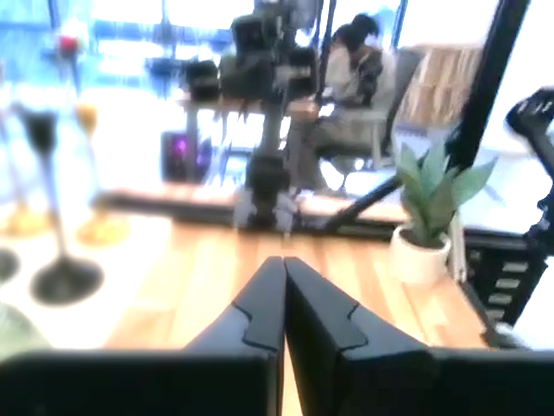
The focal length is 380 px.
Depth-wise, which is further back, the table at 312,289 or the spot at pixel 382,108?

spot at pixel 382,108

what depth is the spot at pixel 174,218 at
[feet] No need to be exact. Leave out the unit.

3

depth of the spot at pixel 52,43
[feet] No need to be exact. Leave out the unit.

15

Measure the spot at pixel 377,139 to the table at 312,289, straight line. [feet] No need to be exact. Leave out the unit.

8

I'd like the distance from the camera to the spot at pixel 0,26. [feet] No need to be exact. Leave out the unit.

14

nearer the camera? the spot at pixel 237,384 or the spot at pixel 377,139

spot at pixel 237,384

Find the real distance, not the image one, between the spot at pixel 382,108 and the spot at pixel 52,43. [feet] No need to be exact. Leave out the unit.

14

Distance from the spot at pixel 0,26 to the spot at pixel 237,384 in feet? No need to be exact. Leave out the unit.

20

